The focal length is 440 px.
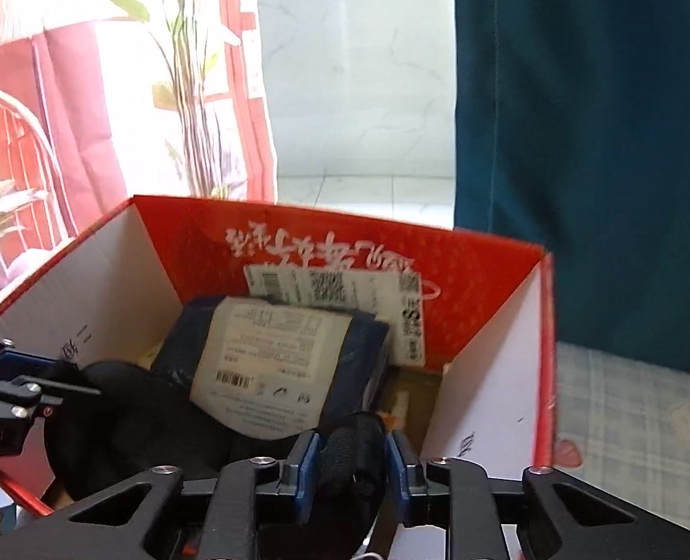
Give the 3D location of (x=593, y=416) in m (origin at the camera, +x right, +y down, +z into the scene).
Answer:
(0.192, 0.100, 0.294)

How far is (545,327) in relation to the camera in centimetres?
19.0

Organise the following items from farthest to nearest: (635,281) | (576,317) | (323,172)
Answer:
(323,172) → (576,317) → (635,281)

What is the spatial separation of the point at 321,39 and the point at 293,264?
5.616 ft

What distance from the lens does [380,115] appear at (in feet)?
6.090

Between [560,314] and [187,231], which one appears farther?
[560,314]

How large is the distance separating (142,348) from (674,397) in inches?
17.81

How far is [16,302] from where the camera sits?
0.758 ft

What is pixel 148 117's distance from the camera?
0.667 metres

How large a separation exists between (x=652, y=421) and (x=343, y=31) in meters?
1.808

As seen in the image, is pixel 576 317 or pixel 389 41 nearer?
pixel 576 317

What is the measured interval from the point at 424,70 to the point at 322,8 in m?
0.500

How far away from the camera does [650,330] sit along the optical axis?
33.0 cm

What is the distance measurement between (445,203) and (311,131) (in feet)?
2.253

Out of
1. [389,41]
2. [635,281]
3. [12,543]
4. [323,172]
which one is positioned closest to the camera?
[12,543]

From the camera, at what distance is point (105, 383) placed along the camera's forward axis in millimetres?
209

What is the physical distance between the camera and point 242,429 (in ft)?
0.828

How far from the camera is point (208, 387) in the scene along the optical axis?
26.8cm

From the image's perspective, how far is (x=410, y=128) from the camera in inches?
73.65

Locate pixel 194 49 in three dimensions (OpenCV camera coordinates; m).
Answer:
(-0.270, -0.427, 0.702)

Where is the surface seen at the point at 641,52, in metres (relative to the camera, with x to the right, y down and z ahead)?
(0.198, -0.164, 0.224)

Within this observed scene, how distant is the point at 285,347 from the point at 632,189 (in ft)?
0.913

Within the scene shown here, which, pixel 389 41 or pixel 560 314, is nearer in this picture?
pixel 560 314
